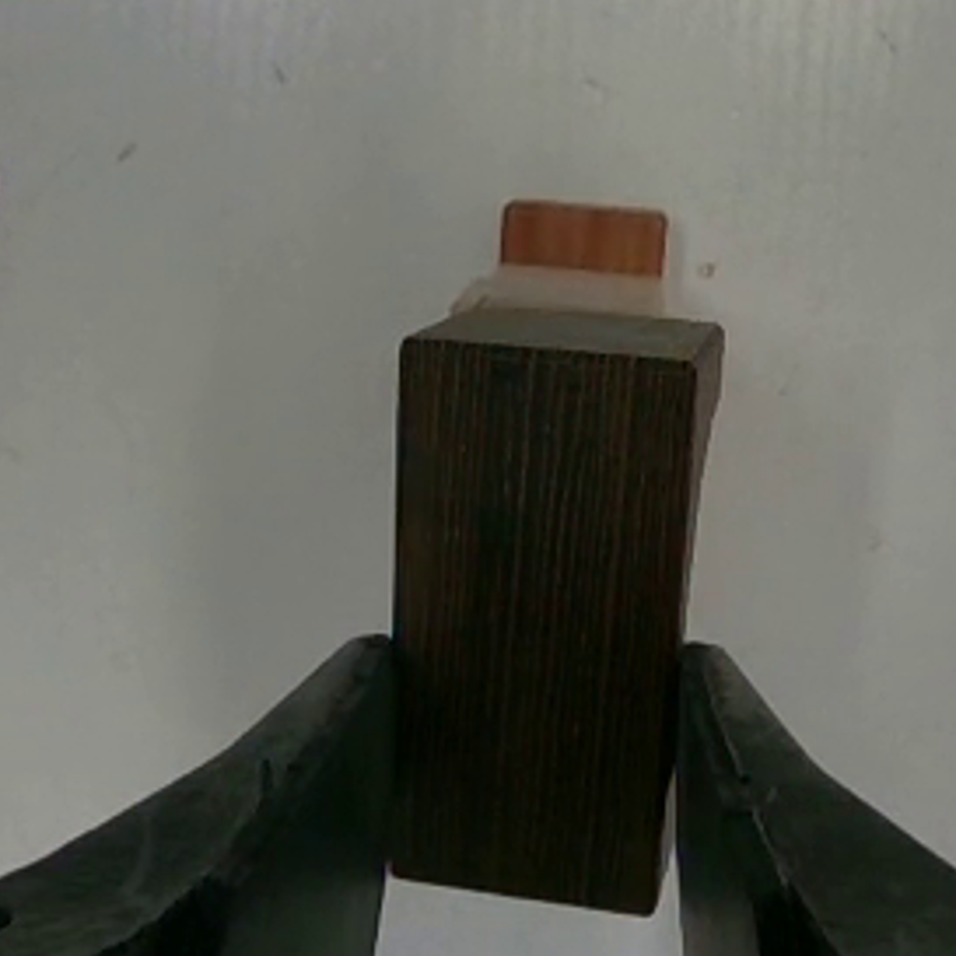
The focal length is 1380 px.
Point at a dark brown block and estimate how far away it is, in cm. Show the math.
Pixel: (551, 428)
Endpoints: (398, 588), (680, 619)
Size in pixels = sqrt((680 - 398)^2 + (619 - 588)^2) = 284 px
Physical size ≈ 2.9 cm
Distance = focal length * physical size / size in pixels = 1380 * 2.9 / 284 = 14.1 cm
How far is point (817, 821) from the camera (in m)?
0.09
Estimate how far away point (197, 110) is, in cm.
25.8
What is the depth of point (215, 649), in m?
0.29
